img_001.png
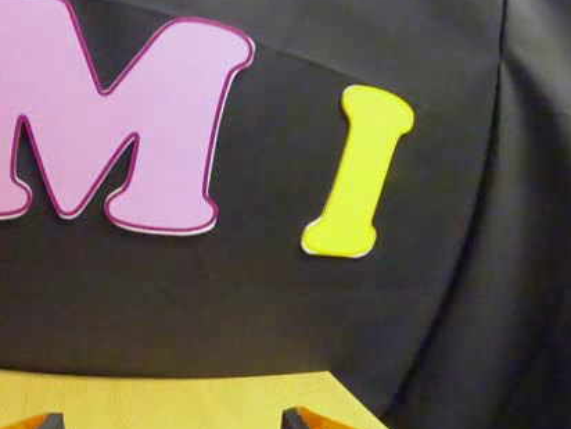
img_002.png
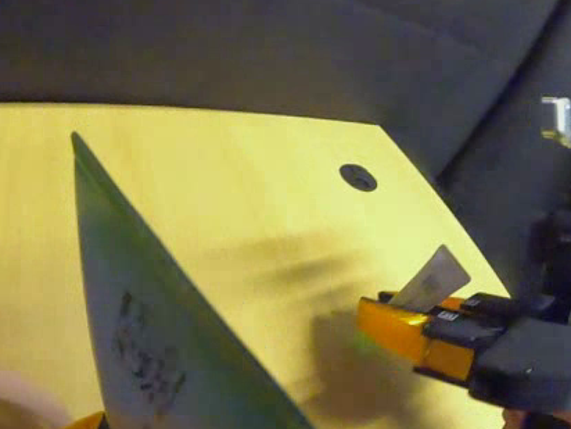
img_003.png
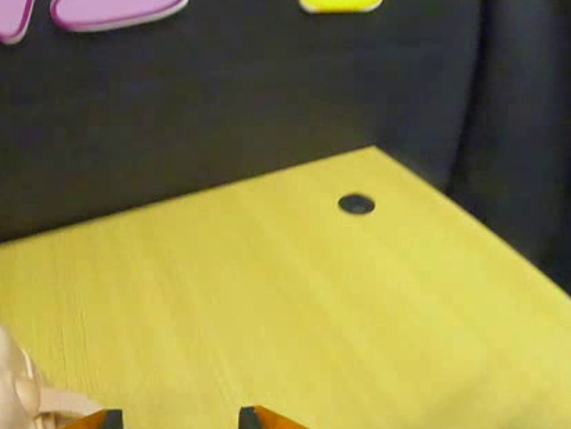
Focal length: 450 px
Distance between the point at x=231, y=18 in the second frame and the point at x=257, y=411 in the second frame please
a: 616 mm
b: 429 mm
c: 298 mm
b
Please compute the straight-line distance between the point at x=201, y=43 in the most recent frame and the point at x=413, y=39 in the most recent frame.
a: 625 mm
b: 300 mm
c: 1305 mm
b
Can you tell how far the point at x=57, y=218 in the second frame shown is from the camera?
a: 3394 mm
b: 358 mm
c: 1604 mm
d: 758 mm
b
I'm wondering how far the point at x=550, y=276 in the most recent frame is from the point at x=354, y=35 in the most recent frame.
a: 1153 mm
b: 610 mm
b
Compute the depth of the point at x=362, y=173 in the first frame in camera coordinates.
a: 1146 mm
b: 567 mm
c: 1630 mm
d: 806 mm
b
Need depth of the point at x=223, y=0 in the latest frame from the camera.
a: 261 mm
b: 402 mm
b
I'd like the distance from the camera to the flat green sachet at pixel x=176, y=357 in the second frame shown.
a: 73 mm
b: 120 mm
a
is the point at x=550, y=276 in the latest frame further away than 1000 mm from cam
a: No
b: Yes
a
